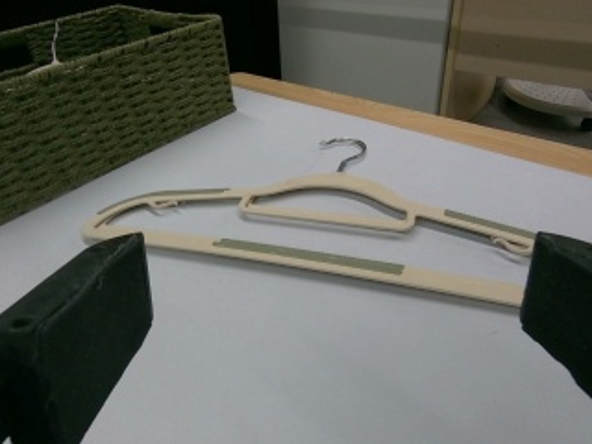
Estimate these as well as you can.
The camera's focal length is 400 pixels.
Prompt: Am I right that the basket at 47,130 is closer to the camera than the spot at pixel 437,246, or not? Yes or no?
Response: No.

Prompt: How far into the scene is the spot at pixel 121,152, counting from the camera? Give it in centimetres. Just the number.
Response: 45.7

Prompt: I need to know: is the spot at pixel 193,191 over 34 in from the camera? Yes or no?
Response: No.

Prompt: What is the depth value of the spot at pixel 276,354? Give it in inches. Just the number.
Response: 9.9

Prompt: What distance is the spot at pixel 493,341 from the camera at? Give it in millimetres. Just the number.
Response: 245

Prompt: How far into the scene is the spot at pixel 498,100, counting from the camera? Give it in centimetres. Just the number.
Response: 190.9

